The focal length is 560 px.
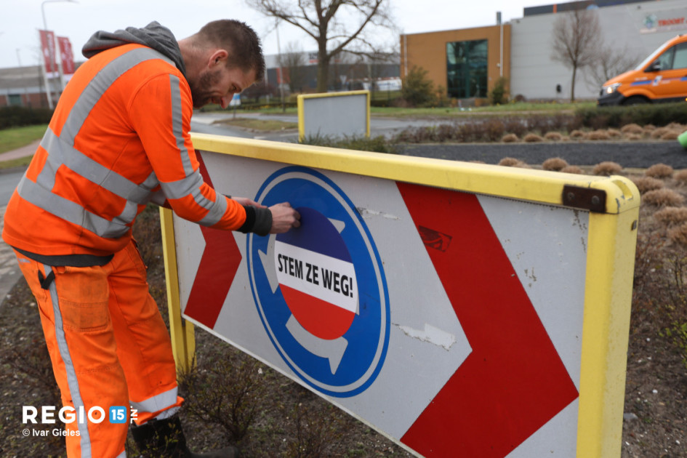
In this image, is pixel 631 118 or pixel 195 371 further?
pixel 631 118

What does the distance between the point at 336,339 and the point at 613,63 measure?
42689 millimetres

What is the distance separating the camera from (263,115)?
34.5m

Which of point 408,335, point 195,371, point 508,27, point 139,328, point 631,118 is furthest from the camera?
point 508,27

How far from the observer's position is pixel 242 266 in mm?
2602

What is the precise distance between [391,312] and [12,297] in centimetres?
433

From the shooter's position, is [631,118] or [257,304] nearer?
[257,304]

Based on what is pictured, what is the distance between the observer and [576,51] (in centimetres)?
3703

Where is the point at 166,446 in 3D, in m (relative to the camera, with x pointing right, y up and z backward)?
(-0.77, -0.95, -2.46)

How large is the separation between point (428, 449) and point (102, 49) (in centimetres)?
179

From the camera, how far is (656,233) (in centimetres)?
479

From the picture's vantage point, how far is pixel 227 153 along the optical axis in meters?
2.51

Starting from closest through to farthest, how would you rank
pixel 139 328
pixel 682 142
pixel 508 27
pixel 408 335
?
pixel 408 335
pixel 139 328
pixel 682 142
pixel 508 27

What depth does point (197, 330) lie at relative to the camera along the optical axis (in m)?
4.12

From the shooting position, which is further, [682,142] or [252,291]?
[682,142]

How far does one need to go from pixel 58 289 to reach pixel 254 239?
80cm

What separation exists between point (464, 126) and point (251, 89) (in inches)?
1477

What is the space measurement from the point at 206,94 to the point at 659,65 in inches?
726

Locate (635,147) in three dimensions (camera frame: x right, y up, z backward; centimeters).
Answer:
(535, 150, -1035)

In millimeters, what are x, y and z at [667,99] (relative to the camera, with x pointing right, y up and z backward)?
(9686, 3863, -16875)

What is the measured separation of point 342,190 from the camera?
1939mm

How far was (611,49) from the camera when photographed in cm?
4038

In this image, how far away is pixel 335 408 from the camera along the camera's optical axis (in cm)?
298
